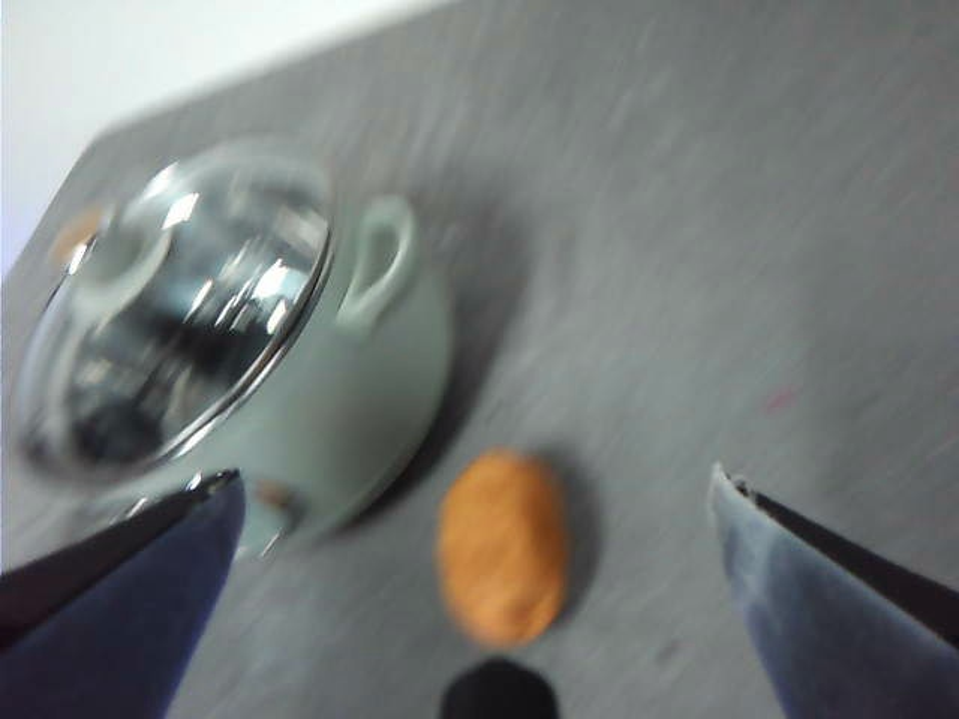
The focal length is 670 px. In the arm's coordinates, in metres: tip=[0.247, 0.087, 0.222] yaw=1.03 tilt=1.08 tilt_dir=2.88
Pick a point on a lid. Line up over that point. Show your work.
Lid: pixel (138, 367)
Going straight down, the gripper lands at: (714, 693)
Offset right in the picture: about -0.312 m
Offset up in the picture: about 0.199 m
Picture right, in the arm's axes = (cos(yaw), sin(yaw)) = (cos(1.03), sin(1.03)) = (0.515, 0.857)
Picture up, in the arm's axes = (-sin(yaw), cos(yaw)) = (-0.857, 0.515)
Move = offset right * picture right + offset up * picture up = -0.312 * (0.515, 0.857) + 0.199 * (-0.857, 0.515) = (-0.331, -0.165) m
New position = tip + move = (0.247, 0.087) + (-0.331, -0.165) = (-0.084, -0.078) m
Length of the move = sqrt((-0.331)^2 + (-0.165)^2) = 0.370 m
Lined up to begin with (within 0.02 m)? 0.370 >= 0.02, so no
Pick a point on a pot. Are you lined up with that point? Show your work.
Pot: pixel (241, 322)
Going straight down, the gripper lands at: (714, 693)
Offset right in the picture: about -0.249 m
Offset up in the picture: about 0.228 m
Picture right, in the arm's axes = (cos(yaw), sin(yaw)) = (cos(1.03), sin(1.03)) = (0.515, 0.857)
Picture up, in the arm's axes = (-sin(yaw), cos(yaw)) = (-0.857, 0.515)
Move = offset right * picture right + offset up * picture up = -0.249 * (0.515, 0.857) + 0.228 * (-0.857, 0.515) = (-0.324, -0.096) m
New position = tip + move = (0.247, 0.087) + (-0.324, -0.096) = (-0.077, -0.009) m
Length of the move = sqrt((-0.324)^2 + (-0.096)^2) = 0.338 m
Lined up (within 0.02 m)? 0.338 >= 0.02, so no
